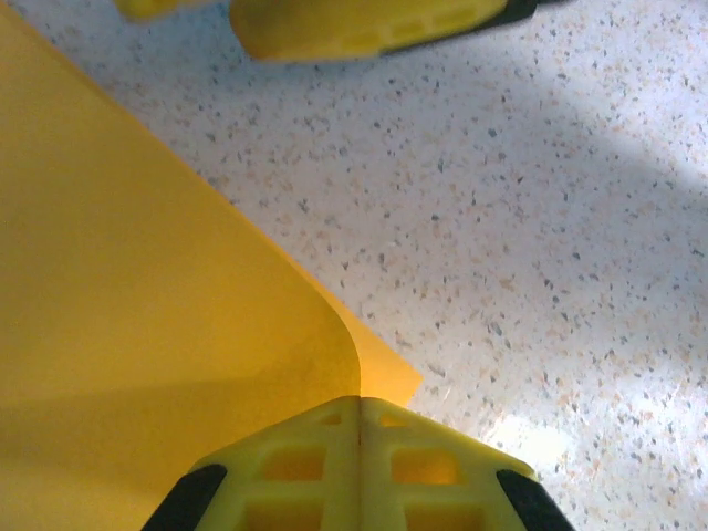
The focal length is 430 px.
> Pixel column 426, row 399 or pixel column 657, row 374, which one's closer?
pixel column 426, row 399
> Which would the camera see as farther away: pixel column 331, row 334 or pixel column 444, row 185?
pixel column 444, row 185
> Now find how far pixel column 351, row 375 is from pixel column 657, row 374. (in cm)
11.7 cm
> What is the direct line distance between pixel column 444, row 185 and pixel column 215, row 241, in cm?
8.3 cm
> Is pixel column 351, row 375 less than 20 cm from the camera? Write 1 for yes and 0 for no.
1
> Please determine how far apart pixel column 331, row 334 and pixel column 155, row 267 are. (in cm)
5.5 cm
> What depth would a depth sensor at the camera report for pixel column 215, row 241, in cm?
13.1 cm
